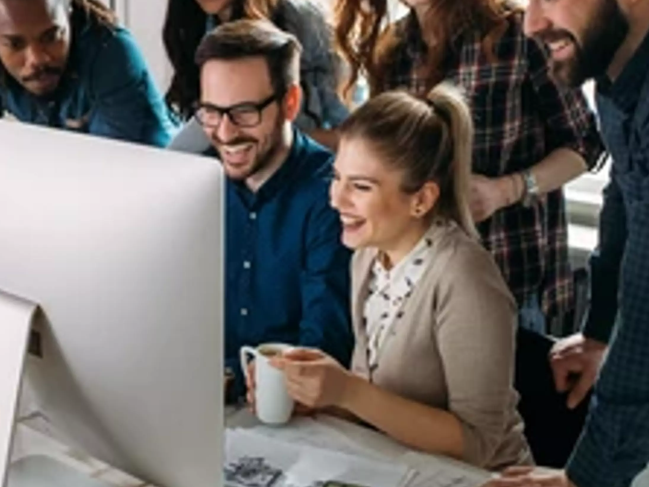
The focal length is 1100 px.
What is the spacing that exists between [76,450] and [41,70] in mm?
881

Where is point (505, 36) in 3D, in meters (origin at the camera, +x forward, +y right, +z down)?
(1.90, 0.31, -0.35)

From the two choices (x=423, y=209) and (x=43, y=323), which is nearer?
(x=43, y=323)

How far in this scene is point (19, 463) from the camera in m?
1.30

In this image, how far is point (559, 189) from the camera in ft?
6.69

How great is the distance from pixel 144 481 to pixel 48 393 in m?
0.14

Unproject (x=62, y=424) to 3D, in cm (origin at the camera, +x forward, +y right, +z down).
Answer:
(118, -28, 20)

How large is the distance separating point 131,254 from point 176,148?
84 cm

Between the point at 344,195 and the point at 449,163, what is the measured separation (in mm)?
146

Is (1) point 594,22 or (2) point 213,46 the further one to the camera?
(2) point 213,46

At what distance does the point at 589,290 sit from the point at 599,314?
0.26 m

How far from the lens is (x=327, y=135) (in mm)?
2056

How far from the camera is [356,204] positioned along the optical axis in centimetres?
149

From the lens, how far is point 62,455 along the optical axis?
1326mm

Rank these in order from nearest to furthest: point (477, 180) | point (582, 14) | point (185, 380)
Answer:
point (185, 380), point (582, 14), point (477, 180)

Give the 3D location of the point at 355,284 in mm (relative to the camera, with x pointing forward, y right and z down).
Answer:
(1601, 45, 60)

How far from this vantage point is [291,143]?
172cm

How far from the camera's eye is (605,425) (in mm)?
1197

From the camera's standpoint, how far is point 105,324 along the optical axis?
1.06 metres

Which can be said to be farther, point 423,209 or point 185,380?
point 423,209

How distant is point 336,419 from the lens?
4.76 ft

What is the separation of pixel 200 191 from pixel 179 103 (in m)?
1.30

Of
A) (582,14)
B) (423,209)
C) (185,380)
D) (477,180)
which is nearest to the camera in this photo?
(185,380)
